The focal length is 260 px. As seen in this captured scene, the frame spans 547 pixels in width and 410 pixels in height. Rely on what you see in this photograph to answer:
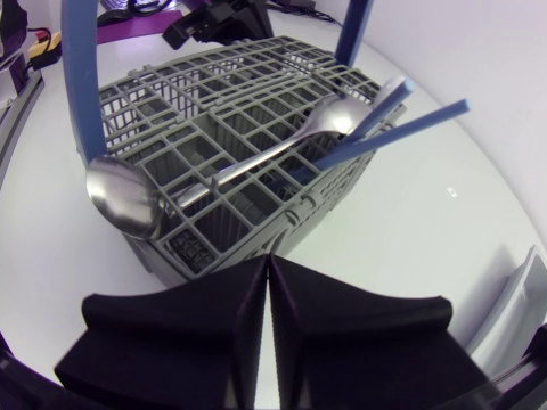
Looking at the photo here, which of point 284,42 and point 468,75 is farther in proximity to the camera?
point 468,75

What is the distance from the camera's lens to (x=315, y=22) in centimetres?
73.5

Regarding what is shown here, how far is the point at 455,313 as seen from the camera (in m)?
0.22

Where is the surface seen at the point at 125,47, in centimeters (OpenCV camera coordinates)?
(-31.8, -33.5, 41.4)

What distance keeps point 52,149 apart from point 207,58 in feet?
0.82

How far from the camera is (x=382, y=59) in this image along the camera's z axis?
0.62 meters

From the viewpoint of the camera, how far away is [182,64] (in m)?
0.15

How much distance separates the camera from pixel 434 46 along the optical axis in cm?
49.0

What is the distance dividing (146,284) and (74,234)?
0.09 m

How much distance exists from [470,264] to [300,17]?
90.1cm

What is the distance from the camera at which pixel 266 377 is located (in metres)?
0.16

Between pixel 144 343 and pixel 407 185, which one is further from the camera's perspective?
pixel 407 185

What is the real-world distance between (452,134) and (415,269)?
38.5 centimetres

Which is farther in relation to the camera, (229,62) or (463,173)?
(463,173)

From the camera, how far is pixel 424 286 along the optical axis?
231mm

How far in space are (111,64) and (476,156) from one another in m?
0.77

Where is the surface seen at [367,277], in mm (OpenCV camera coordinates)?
(88, 69, 227)

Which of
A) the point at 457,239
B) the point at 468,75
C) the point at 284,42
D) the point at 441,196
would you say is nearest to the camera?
the point at 284,42

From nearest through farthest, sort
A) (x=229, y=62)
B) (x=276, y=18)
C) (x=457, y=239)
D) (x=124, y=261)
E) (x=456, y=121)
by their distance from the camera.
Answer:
(x=229, y=62), (x=124, y=261), (x=457, y=239), (x=456, y=121), (x=276, y=18)

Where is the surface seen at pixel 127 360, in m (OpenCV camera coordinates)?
(-0.026, 0.028, 0.035)

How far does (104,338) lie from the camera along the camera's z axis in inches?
1.49

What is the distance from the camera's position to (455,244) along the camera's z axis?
0.896 ft

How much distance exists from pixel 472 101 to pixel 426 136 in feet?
0.77
